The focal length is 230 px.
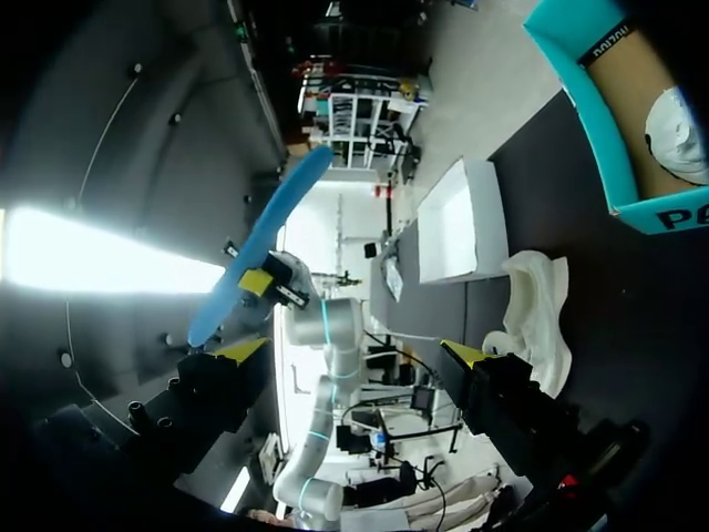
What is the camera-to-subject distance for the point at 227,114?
2.92 m

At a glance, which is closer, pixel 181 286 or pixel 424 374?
pixel 181 286

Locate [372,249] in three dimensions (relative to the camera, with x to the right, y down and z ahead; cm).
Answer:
(23.0, -17.1, 344.3)

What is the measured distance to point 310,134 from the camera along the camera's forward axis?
12.753 ft

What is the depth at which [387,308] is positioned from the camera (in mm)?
1908

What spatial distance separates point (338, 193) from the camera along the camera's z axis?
5133 mm

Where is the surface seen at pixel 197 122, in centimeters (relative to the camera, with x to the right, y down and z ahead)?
(-228.1, -199.2, 234.1)

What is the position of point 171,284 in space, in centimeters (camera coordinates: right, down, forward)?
(-143.7, 17.6, 139.3)

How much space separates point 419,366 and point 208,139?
4.30m

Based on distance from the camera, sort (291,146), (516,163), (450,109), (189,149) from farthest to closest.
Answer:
(291,146)
(189,149)
(450,109)
(516,163)

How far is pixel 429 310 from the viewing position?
3.212ft

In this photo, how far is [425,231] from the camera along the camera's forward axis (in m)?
0.84

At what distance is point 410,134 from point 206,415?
4.46m

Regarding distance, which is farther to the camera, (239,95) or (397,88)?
(239,95)

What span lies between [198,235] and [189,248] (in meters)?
0.31

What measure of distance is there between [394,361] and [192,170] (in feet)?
16.10

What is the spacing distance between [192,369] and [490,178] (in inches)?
24.51

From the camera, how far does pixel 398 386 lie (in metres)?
2.09

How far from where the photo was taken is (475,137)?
5.621 ft

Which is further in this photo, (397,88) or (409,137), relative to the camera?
(409,137)

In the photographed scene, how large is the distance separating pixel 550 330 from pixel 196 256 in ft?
12.76

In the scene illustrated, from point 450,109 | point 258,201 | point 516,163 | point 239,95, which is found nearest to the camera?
point 516,163

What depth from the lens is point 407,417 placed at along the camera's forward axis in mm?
2163
